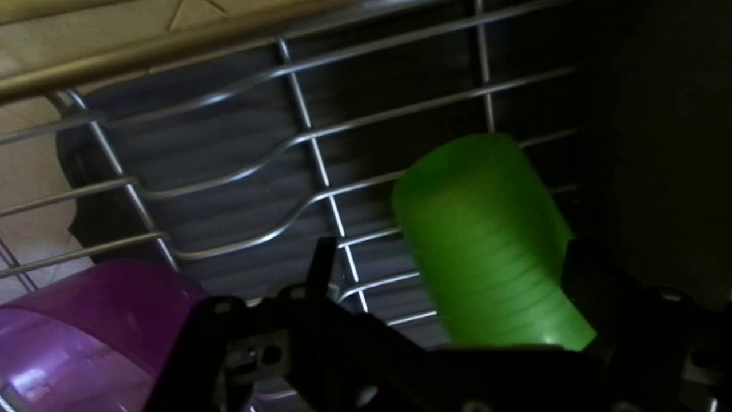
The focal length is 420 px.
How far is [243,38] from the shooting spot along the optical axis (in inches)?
4.42

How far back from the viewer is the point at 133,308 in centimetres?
16.5

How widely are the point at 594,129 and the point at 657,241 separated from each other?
0.198 feet

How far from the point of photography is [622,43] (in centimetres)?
15.7

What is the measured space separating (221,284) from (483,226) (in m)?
0.150

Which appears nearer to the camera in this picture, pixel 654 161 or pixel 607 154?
pixel 654 161

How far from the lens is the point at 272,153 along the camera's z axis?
18.4cm

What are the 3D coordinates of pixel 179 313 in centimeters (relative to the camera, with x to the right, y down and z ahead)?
(-7.9, 4.4, 17.5)

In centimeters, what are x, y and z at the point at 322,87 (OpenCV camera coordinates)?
(-2.2, -5.6, 19.6)

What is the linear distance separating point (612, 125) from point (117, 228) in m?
0.240

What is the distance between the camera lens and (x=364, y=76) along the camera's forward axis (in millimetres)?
196

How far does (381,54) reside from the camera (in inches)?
7.57

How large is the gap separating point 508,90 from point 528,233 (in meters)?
0.079

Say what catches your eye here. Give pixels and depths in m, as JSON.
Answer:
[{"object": "green cup", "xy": [492, 246], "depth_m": 0.159}, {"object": "purple cup", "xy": [103, 326], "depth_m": 0.152}]

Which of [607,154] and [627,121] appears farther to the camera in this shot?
[607,154]

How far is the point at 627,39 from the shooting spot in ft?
0.503

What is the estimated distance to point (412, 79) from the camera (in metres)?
0.199

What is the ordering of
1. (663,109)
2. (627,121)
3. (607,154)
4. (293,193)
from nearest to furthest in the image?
(663,109), (627,121), (607,154), (293,193)
